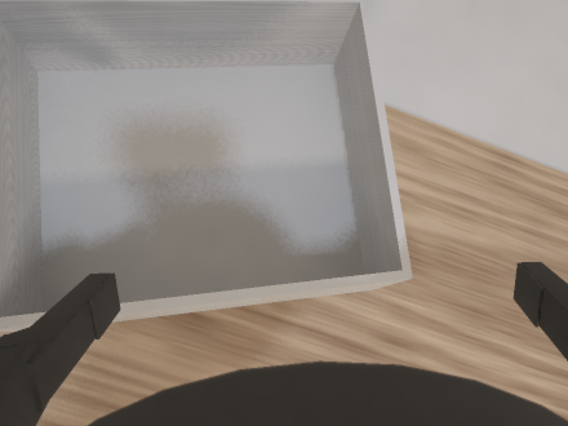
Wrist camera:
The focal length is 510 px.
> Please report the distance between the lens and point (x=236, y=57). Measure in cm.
Depth: 26.3 cm.
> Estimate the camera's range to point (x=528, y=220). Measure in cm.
Somewhere near 27.5 cm.
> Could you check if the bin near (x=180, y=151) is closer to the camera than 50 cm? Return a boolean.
true
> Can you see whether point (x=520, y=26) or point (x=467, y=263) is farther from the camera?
Point (x=520, y=26) is the more distant one.
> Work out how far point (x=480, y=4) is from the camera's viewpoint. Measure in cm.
Roughly 30.6 cm from the viewpoint.
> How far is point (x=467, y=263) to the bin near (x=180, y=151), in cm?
It comes to 16.0 cm.
